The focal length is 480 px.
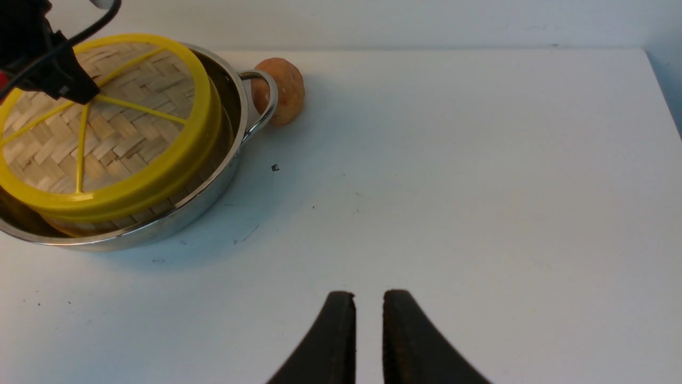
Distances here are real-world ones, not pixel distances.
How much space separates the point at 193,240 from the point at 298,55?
0.296 m

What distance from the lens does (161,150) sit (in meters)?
0.454

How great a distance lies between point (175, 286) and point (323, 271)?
0.146m

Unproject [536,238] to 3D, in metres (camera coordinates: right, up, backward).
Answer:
(0.179, -0.037, -0.470)

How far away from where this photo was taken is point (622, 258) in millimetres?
451

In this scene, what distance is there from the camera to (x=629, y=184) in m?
0.495

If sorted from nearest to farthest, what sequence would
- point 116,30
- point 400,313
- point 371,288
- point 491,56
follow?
point 400,313
point 371,288
point 491,56
point 116,30

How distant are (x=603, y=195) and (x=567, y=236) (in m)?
0.065

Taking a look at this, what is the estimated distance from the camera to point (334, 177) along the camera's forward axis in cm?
53.2

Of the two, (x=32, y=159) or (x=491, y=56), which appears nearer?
(x=32, y=159)

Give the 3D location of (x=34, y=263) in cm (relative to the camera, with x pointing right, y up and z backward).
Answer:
(-32.8, -6.5, -50.3)

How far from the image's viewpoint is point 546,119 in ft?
1.810

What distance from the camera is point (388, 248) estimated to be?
1.565 feet

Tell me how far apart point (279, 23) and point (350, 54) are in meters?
0.100

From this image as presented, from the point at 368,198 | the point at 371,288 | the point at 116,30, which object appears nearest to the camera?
the point at 371,288

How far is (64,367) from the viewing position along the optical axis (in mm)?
438

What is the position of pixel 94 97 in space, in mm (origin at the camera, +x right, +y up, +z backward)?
(-251, 101, -474)

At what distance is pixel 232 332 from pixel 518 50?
18.95 inches

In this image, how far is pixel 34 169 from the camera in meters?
0.455

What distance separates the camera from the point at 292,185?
53.0 cm

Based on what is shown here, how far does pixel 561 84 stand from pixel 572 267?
244 mm

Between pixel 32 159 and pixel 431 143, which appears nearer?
pixel 32 159

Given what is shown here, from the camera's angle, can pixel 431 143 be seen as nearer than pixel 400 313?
No
